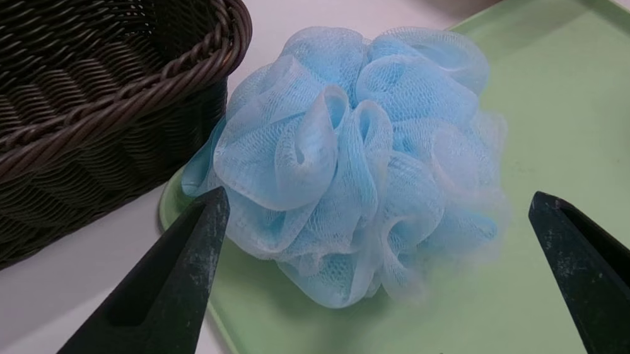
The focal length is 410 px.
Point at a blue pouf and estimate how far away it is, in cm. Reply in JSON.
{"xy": [359, 162], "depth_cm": 14.4}
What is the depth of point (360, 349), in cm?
21.4
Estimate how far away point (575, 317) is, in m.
0.10
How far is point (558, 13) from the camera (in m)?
0.34
